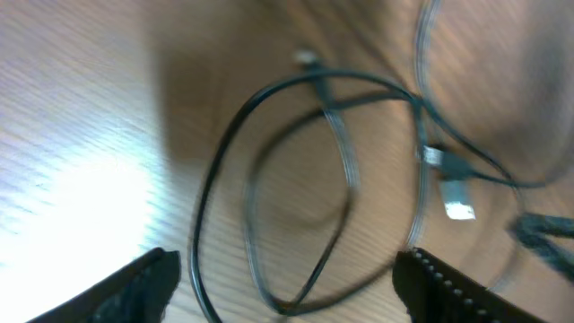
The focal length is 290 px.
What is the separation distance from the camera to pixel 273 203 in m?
0.185

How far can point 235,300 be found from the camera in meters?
0.193

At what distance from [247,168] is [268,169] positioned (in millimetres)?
13

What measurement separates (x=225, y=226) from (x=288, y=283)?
0.065 meters

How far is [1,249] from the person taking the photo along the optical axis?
14.3 cm

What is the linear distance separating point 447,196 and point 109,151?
23.8 centimetres

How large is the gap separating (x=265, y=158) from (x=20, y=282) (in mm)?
143

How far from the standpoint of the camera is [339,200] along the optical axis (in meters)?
0.200

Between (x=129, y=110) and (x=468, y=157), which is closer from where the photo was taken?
(x=129, y=110)

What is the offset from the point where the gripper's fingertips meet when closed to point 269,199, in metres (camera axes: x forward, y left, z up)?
(0.088, 0.011, 0.010)

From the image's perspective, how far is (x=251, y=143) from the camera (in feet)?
0.560

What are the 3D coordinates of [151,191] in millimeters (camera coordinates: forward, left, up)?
(159, 76, -16)

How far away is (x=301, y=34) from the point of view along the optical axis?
0.541 ft

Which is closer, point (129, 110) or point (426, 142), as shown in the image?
point (129, 110)

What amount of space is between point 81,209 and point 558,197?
39.6cm

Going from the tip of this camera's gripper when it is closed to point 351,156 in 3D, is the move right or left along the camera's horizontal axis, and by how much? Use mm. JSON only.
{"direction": "right", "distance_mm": 42}

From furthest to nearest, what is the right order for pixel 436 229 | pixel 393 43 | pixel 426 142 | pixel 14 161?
pixel 436 229
pixel 426 142
pixel 393 43
pixel 14 161

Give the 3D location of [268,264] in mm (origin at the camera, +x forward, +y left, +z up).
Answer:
(195, 14, -69)

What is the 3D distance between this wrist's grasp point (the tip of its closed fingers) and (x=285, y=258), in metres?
0.107

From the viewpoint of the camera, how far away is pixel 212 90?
157 millimetres

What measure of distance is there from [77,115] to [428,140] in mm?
217

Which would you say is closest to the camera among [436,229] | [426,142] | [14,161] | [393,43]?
[14,161]

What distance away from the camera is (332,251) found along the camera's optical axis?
0.686ft

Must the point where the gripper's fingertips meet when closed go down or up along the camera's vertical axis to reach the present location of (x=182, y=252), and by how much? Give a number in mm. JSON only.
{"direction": "down", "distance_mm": 21}

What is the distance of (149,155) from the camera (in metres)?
0.154

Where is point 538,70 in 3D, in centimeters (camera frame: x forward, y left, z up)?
(23.3, -20.1, 7.4)

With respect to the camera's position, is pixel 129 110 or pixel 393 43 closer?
pixel 129 110
